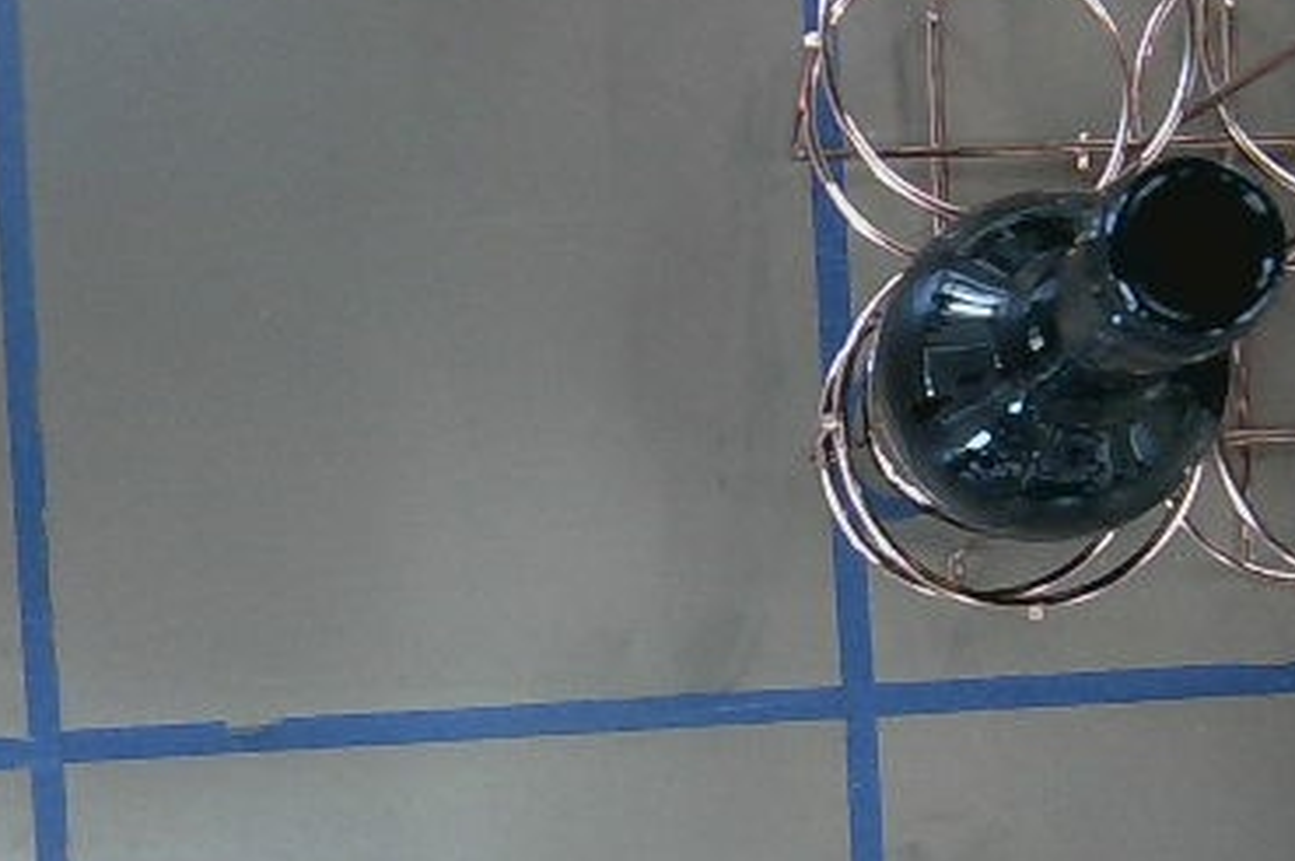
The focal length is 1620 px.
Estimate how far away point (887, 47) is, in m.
0.479
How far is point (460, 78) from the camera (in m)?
0.479
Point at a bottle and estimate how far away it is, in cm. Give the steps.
Position in the image: (1051, 379)
Endpoints: (912, 270), (1221, 401)
Size in the image = √((1221 - 912)² + (401 - 270)²) = 336 px
Physical size ≈ 6.7 cm
Depth = focal length · physical size / size in the image = 1620 · 6.7 / 336 = 32.3 cm
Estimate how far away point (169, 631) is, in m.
0.483
